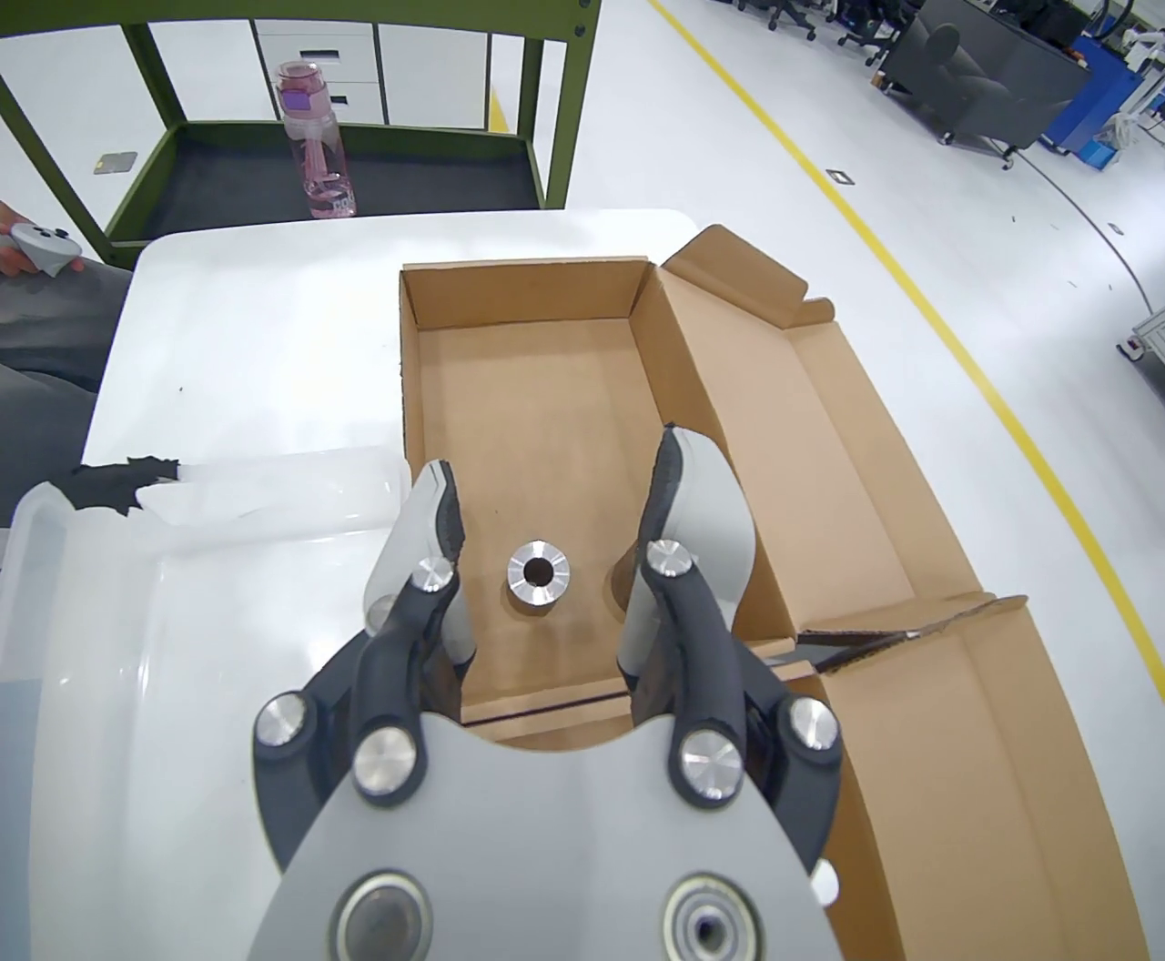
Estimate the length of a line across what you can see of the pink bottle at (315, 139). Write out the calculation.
Physical size ≈ 7.2 cm
Opposite edges: (292, 147), (339, 133)
Size in pixels = √((339 - 292)² + (147 - 133)²) = 49 px
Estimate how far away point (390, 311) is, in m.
0.41
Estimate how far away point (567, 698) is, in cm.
22.2
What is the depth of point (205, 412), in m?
0.34
